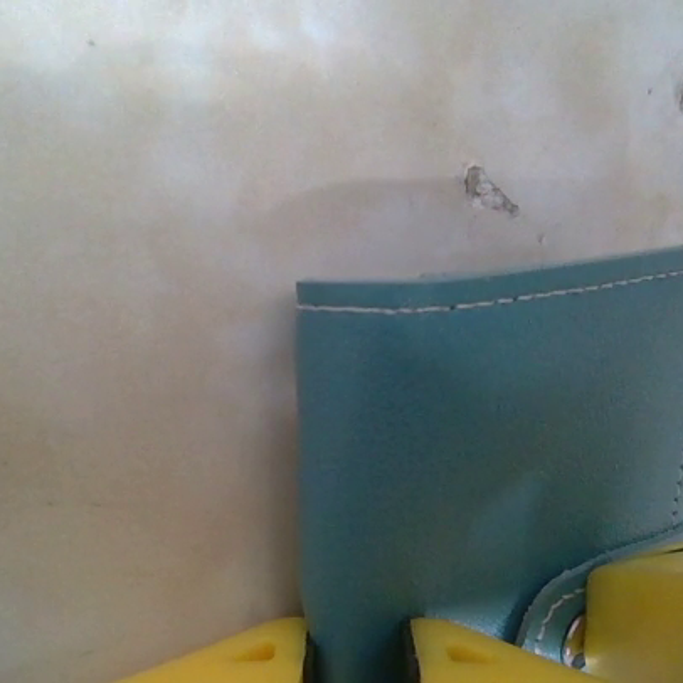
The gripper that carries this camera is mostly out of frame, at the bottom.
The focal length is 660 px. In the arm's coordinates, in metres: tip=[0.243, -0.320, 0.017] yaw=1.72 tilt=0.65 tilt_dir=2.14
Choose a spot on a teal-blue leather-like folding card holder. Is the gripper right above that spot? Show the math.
Teal-blue leather-like folding card holder: pixel (498, 424)
Where the gripper would land: (364, 651)
Gap right in the image ≈ 0.013 m
Gap up in the image ≈ 0.033 m
Image right, in the arm's axes = (cos(yaw), sin(yaw)) = (cos(1.72), sin(1.72)) = (-0.149, 0.989)
Image up, in the arm's axes = (-sin(yaw), cos(yaw)) = (-0.989, -0.149)
Move = gap right × image right + gap up × image up = 0.013 × (-0.149, 0.989) + 0.033 × (-0.989, -0.149) = (-0.035, 0.008) m
Target = tip + move = (0.243, -0.320) + (-0.035, 0.008) = (0.208, -0.312) m
Length of the move = √((-0.035)² + 0.008²) = 0.036 m
Lined up (within 0.02 m)? 0.036 ≥ 0.02, so no
